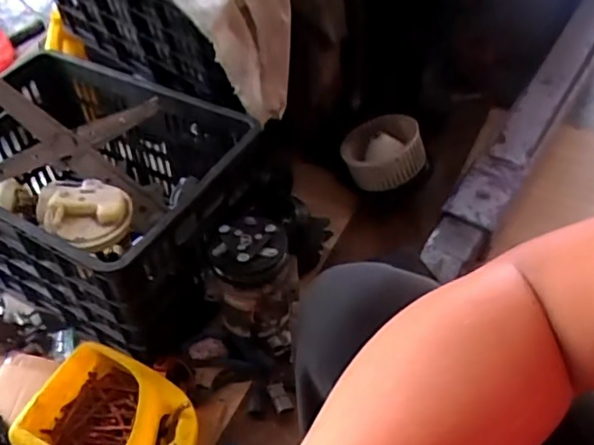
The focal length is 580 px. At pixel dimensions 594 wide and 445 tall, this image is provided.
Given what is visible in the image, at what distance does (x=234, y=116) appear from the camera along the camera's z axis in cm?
89.5

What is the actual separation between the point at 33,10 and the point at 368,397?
1.413 m

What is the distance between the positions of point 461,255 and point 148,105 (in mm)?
569

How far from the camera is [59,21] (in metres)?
1.154

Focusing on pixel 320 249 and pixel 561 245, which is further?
pixel 320 249

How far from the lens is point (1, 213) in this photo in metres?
0.739

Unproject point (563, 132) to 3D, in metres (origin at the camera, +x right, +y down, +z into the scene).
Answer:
(0.615, -0.207, 1.418)

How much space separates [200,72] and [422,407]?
852 mm

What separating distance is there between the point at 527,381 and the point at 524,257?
72mm

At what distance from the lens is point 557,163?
53.77 inches

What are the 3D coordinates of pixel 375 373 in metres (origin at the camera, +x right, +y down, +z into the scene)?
(0.039, 0.076, 0.292)

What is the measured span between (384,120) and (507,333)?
0.904m

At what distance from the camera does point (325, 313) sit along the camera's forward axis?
1.343 feet

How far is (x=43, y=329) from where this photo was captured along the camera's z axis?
36.25 inches

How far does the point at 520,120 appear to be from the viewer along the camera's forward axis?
1226mm

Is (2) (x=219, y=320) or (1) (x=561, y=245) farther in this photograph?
(2) (x=219, y=320)

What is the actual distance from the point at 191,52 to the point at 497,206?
0.589 metres

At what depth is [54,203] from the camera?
0.781 meters

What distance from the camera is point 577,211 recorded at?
129.7 cm

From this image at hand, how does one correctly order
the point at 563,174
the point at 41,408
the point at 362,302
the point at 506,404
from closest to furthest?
the point at 506,404, the point at 362,302, the point at 41,408, the point at 563,174

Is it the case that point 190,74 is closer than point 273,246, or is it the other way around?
point 273,246

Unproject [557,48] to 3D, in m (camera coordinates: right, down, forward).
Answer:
(0.579, -0.388, 1.374)

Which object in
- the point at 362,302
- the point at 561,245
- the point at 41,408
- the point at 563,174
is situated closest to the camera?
the point at 561,245
